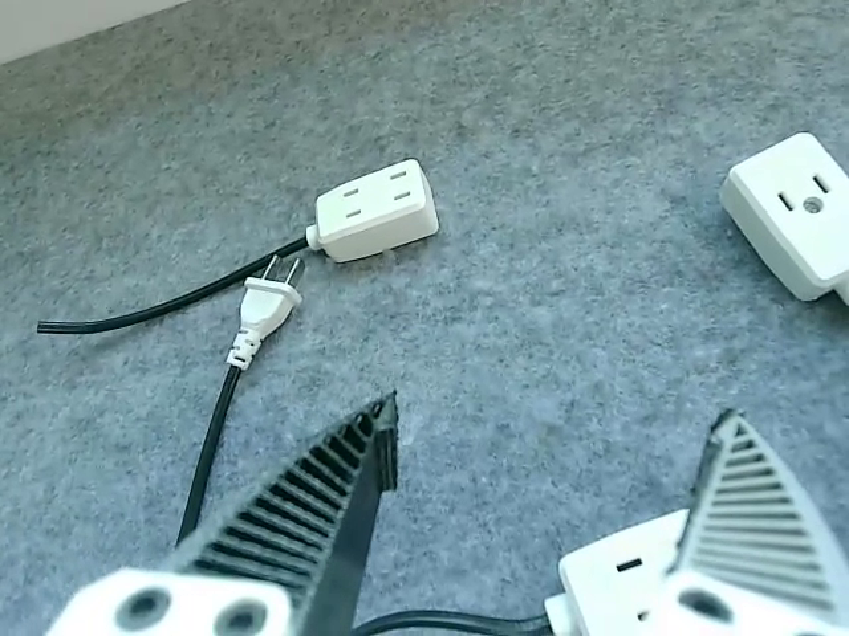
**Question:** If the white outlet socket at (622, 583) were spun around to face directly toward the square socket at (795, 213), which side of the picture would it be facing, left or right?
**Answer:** right

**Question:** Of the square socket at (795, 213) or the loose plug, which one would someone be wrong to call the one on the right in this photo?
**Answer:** the loose plug

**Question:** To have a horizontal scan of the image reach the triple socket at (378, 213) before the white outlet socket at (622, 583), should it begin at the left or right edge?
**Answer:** left

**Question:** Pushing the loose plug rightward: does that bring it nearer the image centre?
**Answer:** yes

